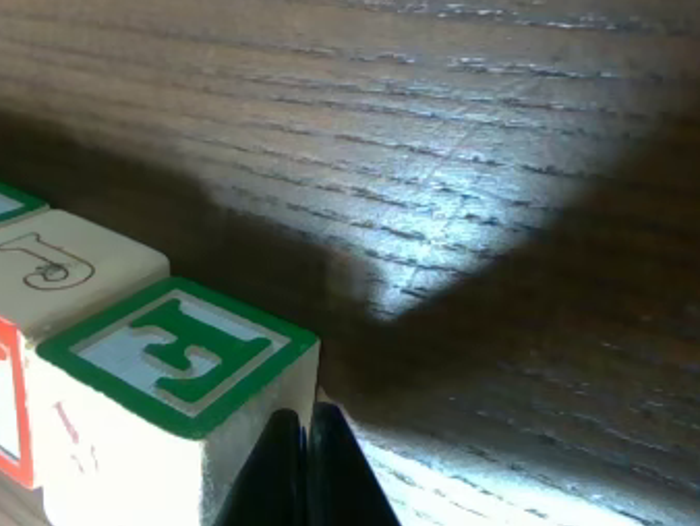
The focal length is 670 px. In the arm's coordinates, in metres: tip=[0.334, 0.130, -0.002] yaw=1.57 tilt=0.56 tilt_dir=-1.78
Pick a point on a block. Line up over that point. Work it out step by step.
Block: at (166, 375)
Where the gripper would land: (331, 421)
Gap right in the image ≈ -0.013 m
Gap up in the image ≈ 0.015 m
Image right, in the arm's axes = (cos(yaw), sin(yaw)) = (cos(1.57), sin(1.57)) = (0.001, 1.000)
Image up, in the arm's axes = (-sin(yaw), cos(yaw)) = (-1.000, 0.001)
Move = gap right * image right + gap up * image up = -0.013 * (0.001, 1.000) + 0.015 * (-1.000, 0.001) = (-0.015, -0.013) m
Goal = tip + move = (0.334, 0.130) + (-0.015, -0.013) = (0.319, 0.117) m
Length of the move = sqrt((-0.015)^2 + (-0.013)^2) = 0.01985 m
Lined up to begin with (within 0.02 m)? 0.01985 < 0.02, so yes
